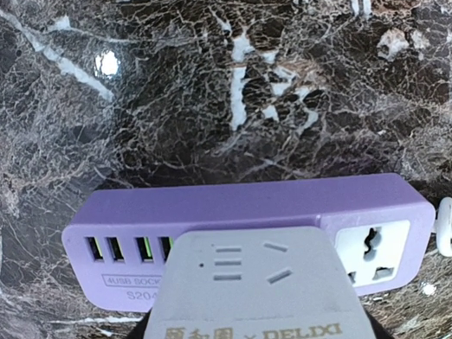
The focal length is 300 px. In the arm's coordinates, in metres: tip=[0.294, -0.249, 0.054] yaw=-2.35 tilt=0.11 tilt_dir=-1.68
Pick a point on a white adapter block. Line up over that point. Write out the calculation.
White adapter block: at (257, 305)
Spot straight below the gripper: (250, 234)
Error right in the picture ≈ -0.002 m
Error up in the picture ≈ 0.023 m, after correcting for the viewing angle (in raw pixels, the point is below the landing spot)
Picture right, in the arm's axes = (cos(yaw), sin(yaw)) = (cos(-2.35), sin(-2.35)) = (-0.703, -0.711)
Picture up, in the arm's axes = (-sin(yaw), cos(yaw)) = (0.711, -0.703)
Move = error right × picture right + error up × picture up = -0.002 × (-0.703, -0.711) + 0.023 × (0.711, -0.703) = (0.018, -0.015) m
Target = tip + move = (0.294, -0.249) + (0.018, -0.015) = (0.312, -0.264) m
Distance to move = √(0.018² + (-0.015)²) = 0.023 m
Lined up before moving (within 0.02 m)? 0.023 ≥ 0.02, so no
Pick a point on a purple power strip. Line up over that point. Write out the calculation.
Purple power strip: at (244, 210)
Spot straight below the gripper: (250, 234)
Error right in the picture ≈ -0.003 m
Error up in the picture ≈ 0.028 m
Picture right, in the arm's axes = (cos(yaw), sin(yaw)) = (cos(-2.35), sin(-2.35)) = (-0.703, -0.711)
Picture up, in the arm's axes = (-sin(yaw), cos(yaw)) = (0.711, -0.703)
Move = error right × picture right + error up × picture up = -0.003 × (-0.703, -0.711) + 0.028 × (0.711, -0.703) = (0.022, -0.018) m
Target = tip + move = (0.294, -0.249) + (0.022, -0.018) = (0.316, -0.267) m
Distance to move = √(0.022² + (-0.018)²) = 0.028 m
Lined up before moving (within 0.02 m)? 0.028 ≥ 0.02, so no
